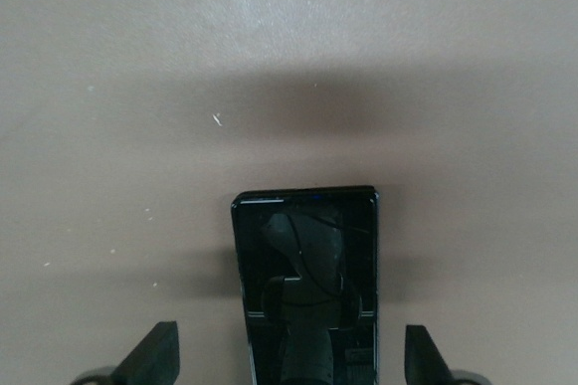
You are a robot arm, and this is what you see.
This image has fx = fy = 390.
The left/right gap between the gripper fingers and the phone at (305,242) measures 0.4 centimeters right.
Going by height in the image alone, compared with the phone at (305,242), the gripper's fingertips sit lower.
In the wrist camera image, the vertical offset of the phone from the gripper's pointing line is 3.2 centimeters up.
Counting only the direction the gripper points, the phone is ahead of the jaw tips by 3.1 centimeters.
